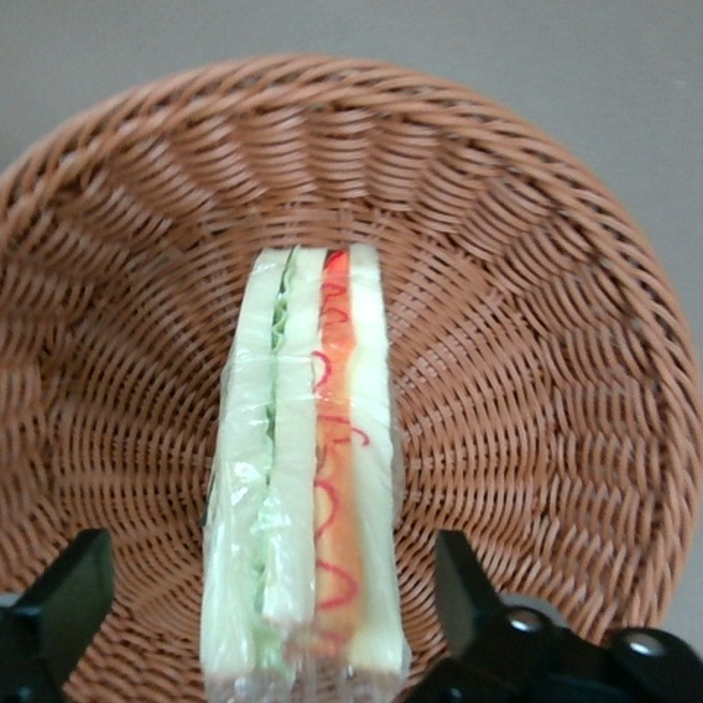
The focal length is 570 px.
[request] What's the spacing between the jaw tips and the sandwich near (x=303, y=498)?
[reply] Distance is 0.022 metres.
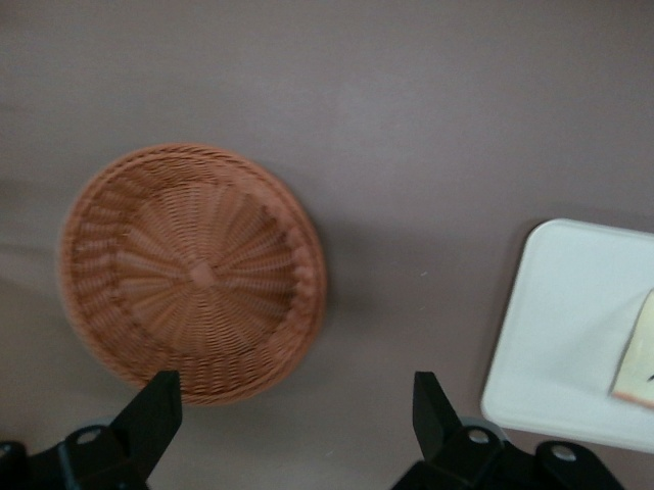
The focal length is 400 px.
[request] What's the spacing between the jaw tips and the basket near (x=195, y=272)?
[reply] Distance is 0.337 metres.
